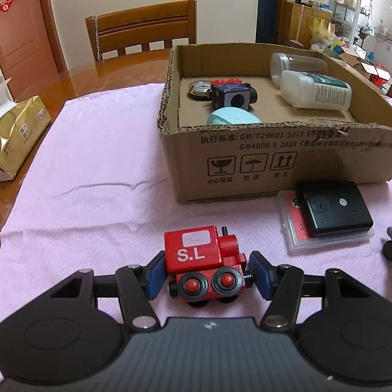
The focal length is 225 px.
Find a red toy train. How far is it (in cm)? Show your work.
Position in the image: (203, 265)
Edges: (167, 271), (246, 260)
Size in pixels = sqrt((246 - 167)**2 + (271 - 260)**2) = 80 px
Actual size ~ 4.9 cm
Depth = focal length * actual size / size in pixels = 225 * 4.9 / 80 = 13.8 cm
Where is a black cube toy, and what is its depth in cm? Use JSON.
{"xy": [232, 96], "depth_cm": 21.8}
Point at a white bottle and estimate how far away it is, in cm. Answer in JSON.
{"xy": [315, 90], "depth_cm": 22.2}
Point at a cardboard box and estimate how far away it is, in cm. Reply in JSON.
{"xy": [288, 160], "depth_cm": 16.0}
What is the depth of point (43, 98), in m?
0.357
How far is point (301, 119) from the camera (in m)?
0.241
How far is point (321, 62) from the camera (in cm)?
27.7
